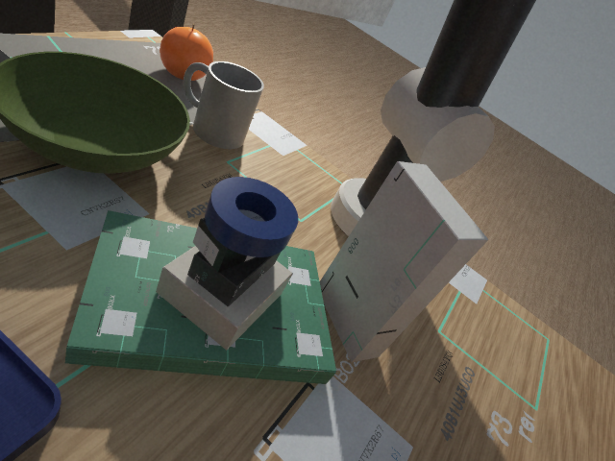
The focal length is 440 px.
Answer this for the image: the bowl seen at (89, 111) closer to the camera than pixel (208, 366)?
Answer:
nope
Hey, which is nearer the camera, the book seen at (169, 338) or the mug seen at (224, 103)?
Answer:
the book
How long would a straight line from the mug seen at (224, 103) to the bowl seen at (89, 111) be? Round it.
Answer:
~6 inches
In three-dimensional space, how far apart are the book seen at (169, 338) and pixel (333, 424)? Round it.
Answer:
~6 inches
